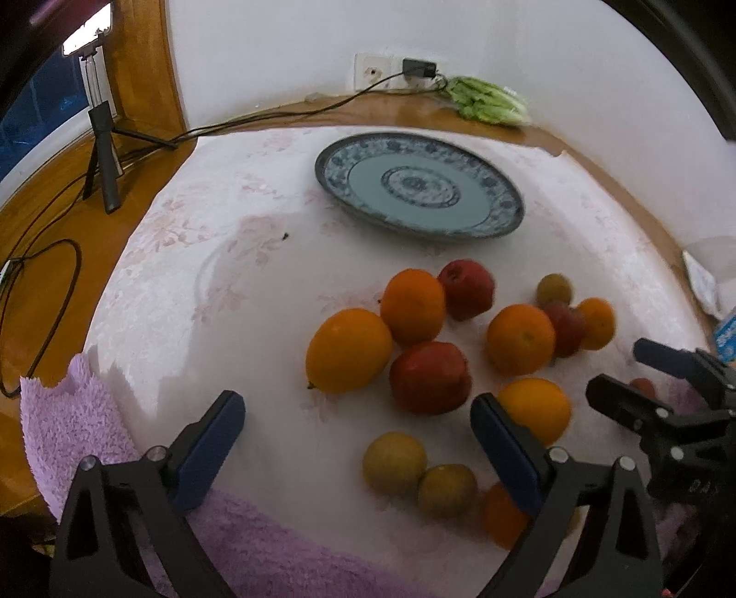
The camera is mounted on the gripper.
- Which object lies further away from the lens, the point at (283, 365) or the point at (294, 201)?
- Farther: the point at (294, 201)
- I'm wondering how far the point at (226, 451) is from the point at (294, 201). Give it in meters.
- ~0.177 metres
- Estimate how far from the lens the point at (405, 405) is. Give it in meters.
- Roughly 0.109 metres from the viewpoint.
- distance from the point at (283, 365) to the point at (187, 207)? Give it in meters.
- I get 0.173 metres.
